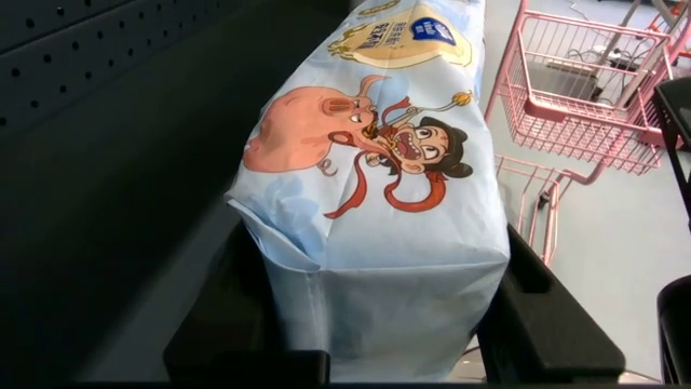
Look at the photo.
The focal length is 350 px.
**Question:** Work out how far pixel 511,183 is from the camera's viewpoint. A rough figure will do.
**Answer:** 1.62 meters.

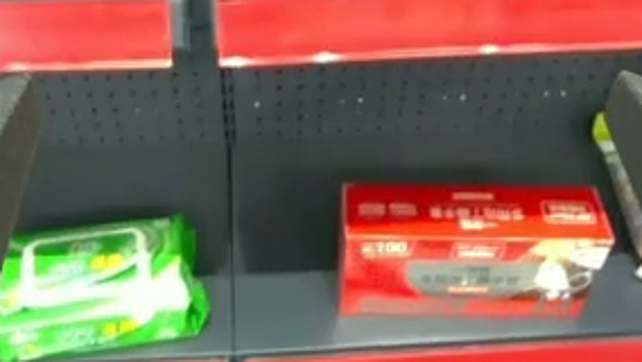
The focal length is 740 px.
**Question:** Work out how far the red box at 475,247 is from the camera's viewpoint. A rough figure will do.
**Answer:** 0.68 meters.

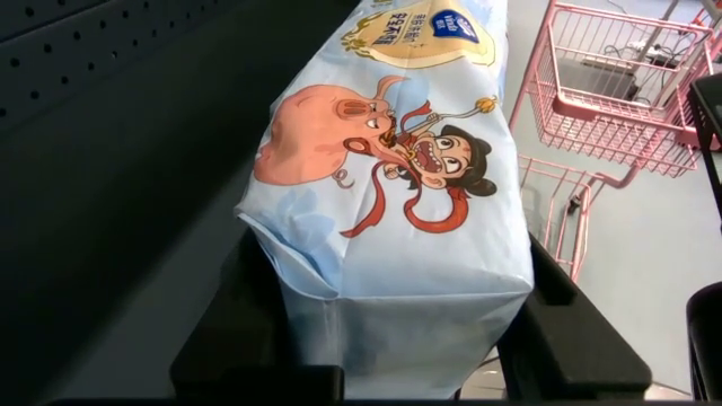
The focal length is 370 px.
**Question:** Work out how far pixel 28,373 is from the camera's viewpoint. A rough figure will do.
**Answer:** 0.17 meters.

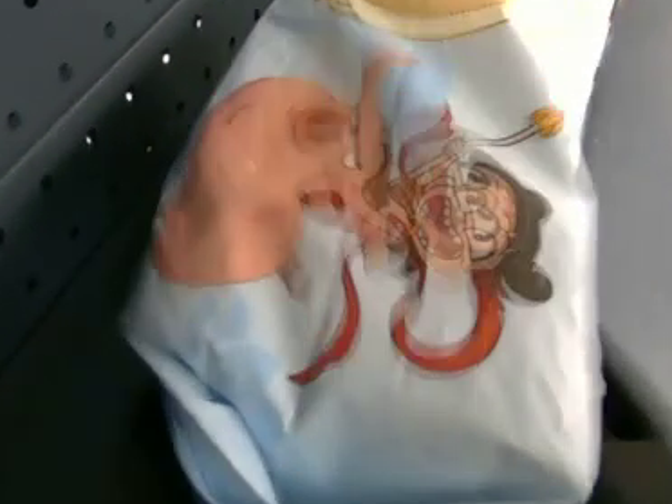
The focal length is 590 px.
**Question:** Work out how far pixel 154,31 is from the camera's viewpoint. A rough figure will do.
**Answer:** 0.22 meters.

